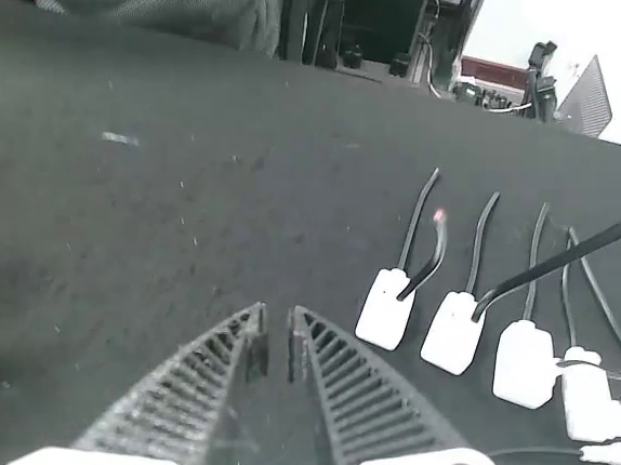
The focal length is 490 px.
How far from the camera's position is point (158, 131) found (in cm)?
42.4

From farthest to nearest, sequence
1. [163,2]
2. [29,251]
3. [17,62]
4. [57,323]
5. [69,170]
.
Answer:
1. [163,2]
2. [17,62]
3. [69,170]
4. [29,251]
5. [57,323]

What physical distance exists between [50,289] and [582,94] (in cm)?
127.7

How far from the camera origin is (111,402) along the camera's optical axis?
0.294 m

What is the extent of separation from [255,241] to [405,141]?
17.0cm

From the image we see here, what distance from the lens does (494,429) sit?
0.301 metres

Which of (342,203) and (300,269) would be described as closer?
(300,269)

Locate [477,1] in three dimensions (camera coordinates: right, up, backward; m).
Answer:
(0.492, 0.680, -1.460)

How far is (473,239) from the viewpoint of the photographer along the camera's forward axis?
383 millimetres

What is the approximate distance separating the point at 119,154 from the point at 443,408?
313mm

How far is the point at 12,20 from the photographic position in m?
0.501

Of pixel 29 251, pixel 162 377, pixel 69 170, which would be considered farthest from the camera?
pixel 69 170

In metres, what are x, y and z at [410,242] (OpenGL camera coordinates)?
(0.077, -0.008, -0.377)

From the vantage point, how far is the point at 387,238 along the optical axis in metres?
0.378

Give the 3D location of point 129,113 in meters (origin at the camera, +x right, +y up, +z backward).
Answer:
(-0.160, 0.105, -0.434)

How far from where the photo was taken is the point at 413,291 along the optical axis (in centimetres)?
33.8

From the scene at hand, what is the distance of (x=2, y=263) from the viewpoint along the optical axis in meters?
0.340

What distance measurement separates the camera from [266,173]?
1.333ft

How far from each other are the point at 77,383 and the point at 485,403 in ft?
0.827

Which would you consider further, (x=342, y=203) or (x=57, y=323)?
(x=342, y=203)

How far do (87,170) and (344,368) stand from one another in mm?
355

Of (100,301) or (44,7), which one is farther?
(44,7)

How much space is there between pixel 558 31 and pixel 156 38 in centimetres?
118.7
